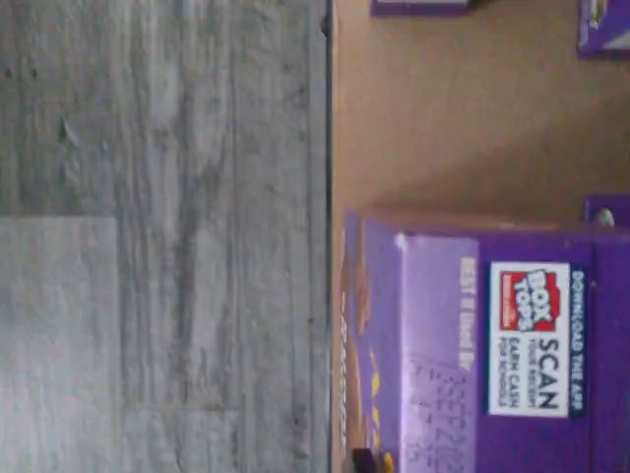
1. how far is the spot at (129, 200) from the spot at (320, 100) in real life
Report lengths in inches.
roughly 5.4 inches
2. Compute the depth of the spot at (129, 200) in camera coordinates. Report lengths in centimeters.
roughly 38.0 centimeters
